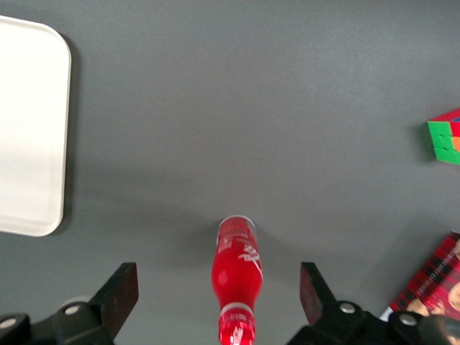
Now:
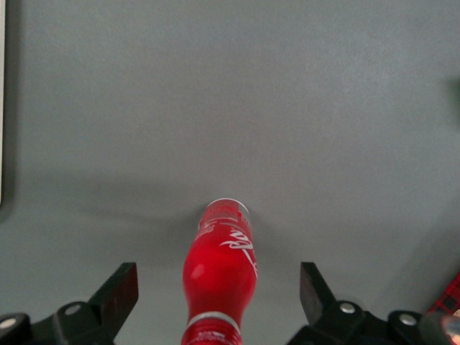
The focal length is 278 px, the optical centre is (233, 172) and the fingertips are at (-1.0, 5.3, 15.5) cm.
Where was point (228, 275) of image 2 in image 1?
[244, 279]
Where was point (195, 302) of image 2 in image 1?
[223, 298]
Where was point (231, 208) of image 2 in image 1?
[242, 225]
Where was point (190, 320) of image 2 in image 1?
[222, 309]
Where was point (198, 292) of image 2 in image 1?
[224, 290]
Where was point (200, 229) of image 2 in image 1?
[220, 242]
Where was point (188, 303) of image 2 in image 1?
[218, 298]
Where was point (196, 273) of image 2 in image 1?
[221, 278]
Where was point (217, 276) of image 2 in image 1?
[236, 280]
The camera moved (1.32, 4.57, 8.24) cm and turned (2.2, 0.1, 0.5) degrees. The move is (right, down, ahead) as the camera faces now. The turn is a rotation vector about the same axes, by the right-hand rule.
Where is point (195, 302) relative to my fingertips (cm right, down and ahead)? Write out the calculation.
Same point in image 1: (223, 298)
Lens distortion: small
Corrected for the turn = (223, 298) rotated by (-2.2, -0.1, -0.5) degrees = (223, 311)
Disparity in x = 223 - 195 = 28 px
Pixels from centre = 223 - 233 = -10 px
Depth = (focal length * move right - pixels from centre * move ahead) / disparity = (278 * 1.32 - (-10) * 8.24) / 28 = (366.96 - (-82.4)) / 28 = 449.36 / 28 = 16.0 cm
Right of the camera = (x - centre x) * depth / focal length = (195 - 233) * 16.0 / 278 = -2.2 cm
Down from the camera = (y - centre y) * depth / focal length = (302 - 172) * 16.0 / 278 = 7.5 cm
Offset = (right, down, depth) - fingertips = (-2.2, 7.5, 16.0) - (-1.0, 5.3, 15.5) = (-1.2, 2.2, 0.5) cm
Between the fingers? no
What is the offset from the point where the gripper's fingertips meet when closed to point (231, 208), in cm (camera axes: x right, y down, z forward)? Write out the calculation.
Same point in image 1: (242, 225)
Lens distortion: small
Corrected for the turn = (242, 225) rotated by (-2.2, -0.1, -0.5) degrees = (242, 236)
Disparity in y = 236 - 208 = 28 px
Pixels from centre = 236 - 172 = 64 px
Depth = (focal length * move down - pixels from centre * move ahead) / disparity = (278 * 4.57 - 64 * 8.24) / 28 = (1270.46 - 527.36) / 28 = 743.1 / 28 = 26.5 cm
Right of the camera = (x - centre x) * depth / focal length = (231 - 233) * 26.5 / 278 = -0.2 cm
Down from the camera = (y - centre y) * depth / focal length = (208 - 172) * 26.5 / 278 = 3.4 cm
Offset = (right, down, depth) - fingertips = (-0.2, 3.4, 26.5) - (-1.0, 5.3, 15.5) = (0.8, -1.9, 11.0) cm
Between the fingers? no
